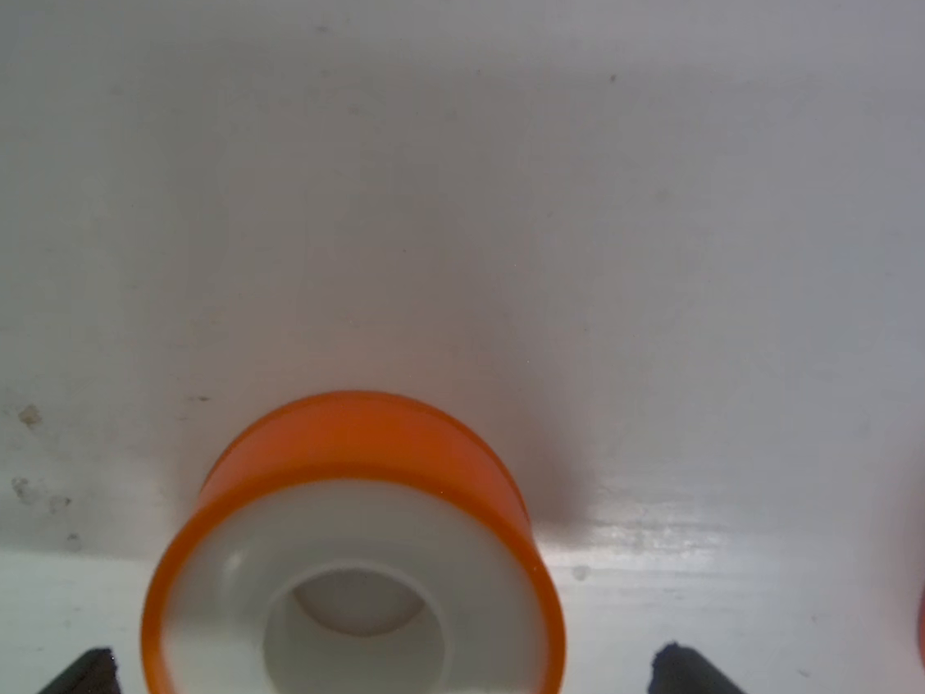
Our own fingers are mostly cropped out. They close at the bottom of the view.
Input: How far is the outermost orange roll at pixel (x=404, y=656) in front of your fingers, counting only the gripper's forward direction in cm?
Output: 0.6
